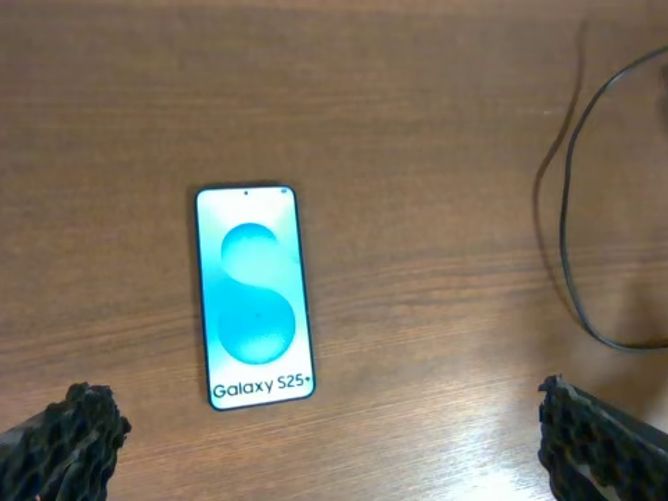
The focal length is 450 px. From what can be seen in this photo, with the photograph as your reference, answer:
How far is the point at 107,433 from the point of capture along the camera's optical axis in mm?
93

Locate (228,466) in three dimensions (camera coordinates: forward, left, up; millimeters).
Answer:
(308, 72, -148)

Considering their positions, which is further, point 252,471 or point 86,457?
point 252,471

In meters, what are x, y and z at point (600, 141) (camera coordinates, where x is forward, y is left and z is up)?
(0.448, -0.266, 0.109)

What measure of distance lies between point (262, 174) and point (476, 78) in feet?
0.741

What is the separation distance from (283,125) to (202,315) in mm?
161

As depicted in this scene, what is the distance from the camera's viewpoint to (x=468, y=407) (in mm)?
361

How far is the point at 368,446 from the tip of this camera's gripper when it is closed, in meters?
0.266

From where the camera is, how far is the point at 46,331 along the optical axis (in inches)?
11.58

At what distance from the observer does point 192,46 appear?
1.167 ft

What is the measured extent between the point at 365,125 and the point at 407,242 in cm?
10.5

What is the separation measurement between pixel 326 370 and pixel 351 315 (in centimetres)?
4.6

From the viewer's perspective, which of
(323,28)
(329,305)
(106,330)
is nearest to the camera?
(106,330)

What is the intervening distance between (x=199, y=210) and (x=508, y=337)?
0.888 feet

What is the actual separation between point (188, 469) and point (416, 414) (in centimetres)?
17.0

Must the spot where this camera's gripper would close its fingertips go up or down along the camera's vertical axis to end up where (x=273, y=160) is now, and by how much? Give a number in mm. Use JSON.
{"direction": "up", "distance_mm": 104}

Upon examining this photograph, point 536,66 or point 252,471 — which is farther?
point 536,66

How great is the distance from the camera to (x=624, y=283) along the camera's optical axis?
0.424 metres

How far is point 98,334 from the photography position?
0.302 meters

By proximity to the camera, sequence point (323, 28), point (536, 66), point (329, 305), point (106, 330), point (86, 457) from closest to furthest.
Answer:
point (86, 457) → point (106, 330) → point (329, 305) → point (323, 28) → point (536, 66)

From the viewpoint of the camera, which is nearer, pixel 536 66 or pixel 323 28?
pixel 323 28

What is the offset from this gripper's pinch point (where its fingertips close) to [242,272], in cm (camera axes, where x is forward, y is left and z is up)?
(23.0, 6.4, 1.8)

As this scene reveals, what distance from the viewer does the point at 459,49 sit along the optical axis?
0.423 m

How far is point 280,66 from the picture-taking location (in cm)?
37.2

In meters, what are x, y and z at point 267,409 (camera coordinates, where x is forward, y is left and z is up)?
(0.321, 0.047, -0.114)

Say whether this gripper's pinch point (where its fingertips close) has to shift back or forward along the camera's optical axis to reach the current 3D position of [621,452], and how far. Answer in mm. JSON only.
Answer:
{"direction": "back", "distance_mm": 24}

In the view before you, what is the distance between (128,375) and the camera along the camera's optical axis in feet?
0.992
